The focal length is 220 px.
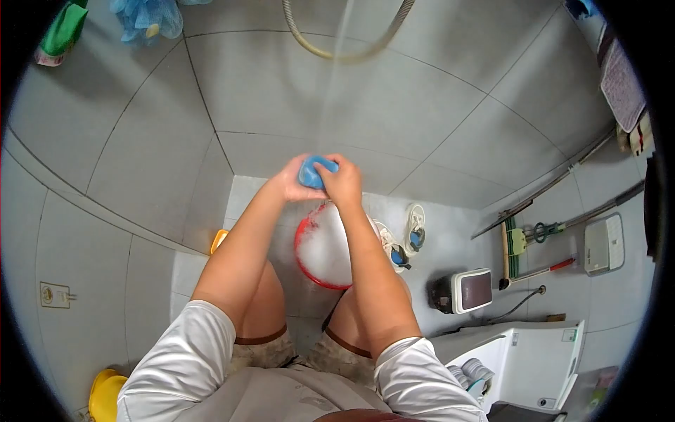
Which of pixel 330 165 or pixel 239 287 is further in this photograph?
pixel 330 165

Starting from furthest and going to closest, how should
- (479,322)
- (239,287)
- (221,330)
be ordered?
1. (479,322)
2. (239,287)
3. (221,330)

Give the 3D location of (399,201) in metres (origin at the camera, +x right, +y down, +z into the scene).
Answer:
(0.354, -0.026, 1.070)

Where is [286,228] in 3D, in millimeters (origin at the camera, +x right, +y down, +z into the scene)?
(-200, 99, 987)

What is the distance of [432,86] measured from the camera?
45.0cm

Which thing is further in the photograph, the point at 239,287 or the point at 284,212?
the point at 284,212

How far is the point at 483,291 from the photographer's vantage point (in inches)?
27.55

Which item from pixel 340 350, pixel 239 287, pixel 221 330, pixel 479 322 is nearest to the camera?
pixel 221 330

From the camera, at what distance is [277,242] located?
96.1cm

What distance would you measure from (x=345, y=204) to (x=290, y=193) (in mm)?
117

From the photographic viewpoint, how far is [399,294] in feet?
1.126

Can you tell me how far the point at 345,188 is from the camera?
1.478ft

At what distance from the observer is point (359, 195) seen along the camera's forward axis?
0.469 m

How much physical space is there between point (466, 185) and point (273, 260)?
3.142ft

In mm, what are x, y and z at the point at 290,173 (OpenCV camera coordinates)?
(-85, -73, 467)

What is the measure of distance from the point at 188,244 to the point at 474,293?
108.3 centimetres

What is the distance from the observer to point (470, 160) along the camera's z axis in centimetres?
74.4

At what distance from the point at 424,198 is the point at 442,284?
1.437 feet

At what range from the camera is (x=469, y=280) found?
2.343 feet

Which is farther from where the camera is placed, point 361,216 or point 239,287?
point 361,216

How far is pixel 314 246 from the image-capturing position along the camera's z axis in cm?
82.2

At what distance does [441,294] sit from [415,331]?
66.8 centimetres

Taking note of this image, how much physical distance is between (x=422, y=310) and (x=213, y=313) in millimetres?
958
